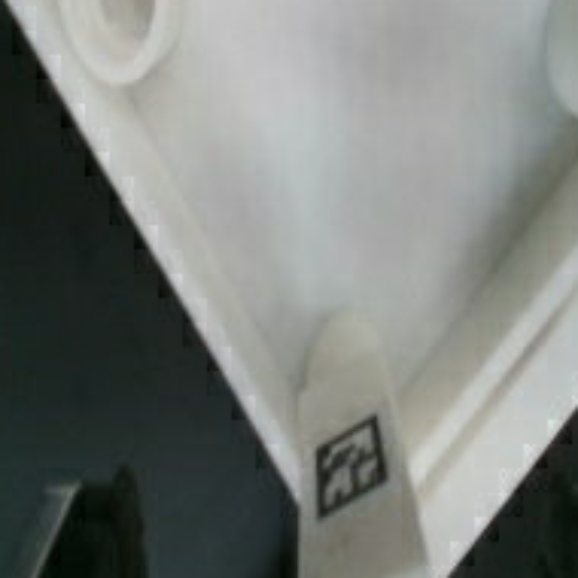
Operator: From the camera, how far is the spot at <527, 351> (metres)?
Robot: roughly 0.164 meters
Operator: Between the spot at <71, 19> and the spot at <287, 247>, how much farther out is the latter (metres)?
Robot: roughly 0.035 meters
Operator: Where along the depth axis is the spot at <570, 327>, counting from the camera (metres)?
Robot: roughly 0.161 meters
Operator: What's the range from the camera to the spot at <293, 372> (metres)?
Robot: roughly 0.197 meters
Operator: Please report the distance between the lens and the spot at <333, 518>. Measure in metres.
Robot: roughly 0.132 meters
Operator: need distance the spot at <333, 518> to the spot at <71, 19>
Measure in metres.
Robot: roughly 0.116 meters
Operator: Work out how far the spot at <311, 463> is from the camera's viewpoint. Measure in metres.
Robot: roughly 0.150 meters
